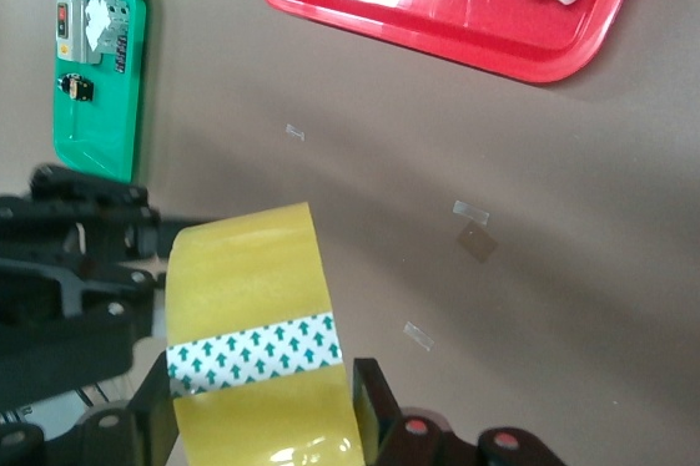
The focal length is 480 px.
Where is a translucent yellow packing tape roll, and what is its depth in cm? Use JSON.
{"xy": [268, 429], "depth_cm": 13.1}
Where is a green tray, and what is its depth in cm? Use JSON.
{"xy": [96, 133], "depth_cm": 81.6}
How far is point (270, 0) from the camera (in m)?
0.487
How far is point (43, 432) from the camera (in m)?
0.111
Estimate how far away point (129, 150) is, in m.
0.741
